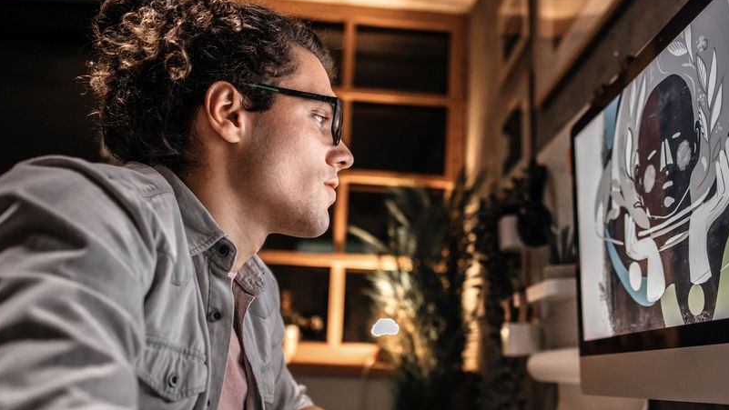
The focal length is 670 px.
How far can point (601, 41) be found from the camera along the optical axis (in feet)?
6.12

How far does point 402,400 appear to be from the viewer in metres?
3.04

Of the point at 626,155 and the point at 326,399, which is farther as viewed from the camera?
the point at 326,399

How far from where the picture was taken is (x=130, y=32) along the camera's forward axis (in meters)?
1.20

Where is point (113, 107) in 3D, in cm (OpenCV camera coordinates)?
(-45, -17, 121)

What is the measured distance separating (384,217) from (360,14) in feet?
4.37

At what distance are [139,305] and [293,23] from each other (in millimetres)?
748

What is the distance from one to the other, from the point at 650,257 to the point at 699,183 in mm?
191

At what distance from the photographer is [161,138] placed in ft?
3.72

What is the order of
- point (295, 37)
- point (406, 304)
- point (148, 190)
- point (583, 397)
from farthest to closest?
1. point (406, 304)
2. point (583, 397)
3. point (295, 37)
4. point (148, 190)

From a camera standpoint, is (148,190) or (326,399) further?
(326,399)

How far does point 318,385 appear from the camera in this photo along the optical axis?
348cm

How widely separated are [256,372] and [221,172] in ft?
1.15

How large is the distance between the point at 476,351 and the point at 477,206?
0.79m

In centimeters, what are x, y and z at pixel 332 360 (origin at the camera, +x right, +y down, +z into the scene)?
(-18, 88, 379)

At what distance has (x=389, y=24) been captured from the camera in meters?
4.29

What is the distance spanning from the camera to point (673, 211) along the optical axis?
910 millimetres

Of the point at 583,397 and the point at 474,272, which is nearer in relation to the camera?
the point at 583,397

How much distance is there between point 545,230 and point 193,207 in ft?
4.50

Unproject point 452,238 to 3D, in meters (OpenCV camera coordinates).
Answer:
(0.43, 0.17, 3.26)

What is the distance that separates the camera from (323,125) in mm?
1209

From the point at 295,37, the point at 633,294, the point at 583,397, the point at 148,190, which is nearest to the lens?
the point at 148,190

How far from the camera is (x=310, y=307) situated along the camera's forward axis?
393 cm
